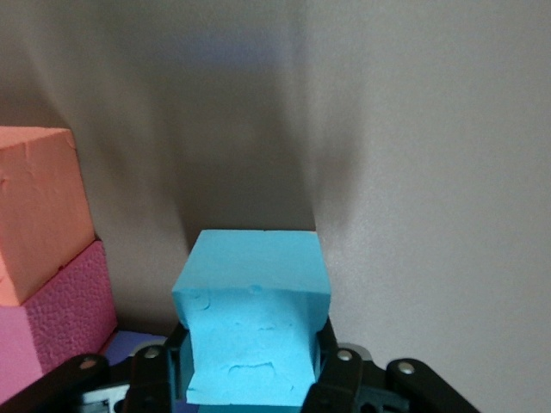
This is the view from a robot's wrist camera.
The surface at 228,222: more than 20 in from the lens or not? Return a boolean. False
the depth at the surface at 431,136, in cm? Approx. 15.9 cm
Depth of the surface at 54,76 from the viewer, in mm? Approx. 155 mm
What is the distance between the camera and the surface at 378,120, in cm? Approx. 15.7 cm
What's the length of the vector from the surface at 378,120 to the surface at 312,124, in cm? Approx. 3.1 cm
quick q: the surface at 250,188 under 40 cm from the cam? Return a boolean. True
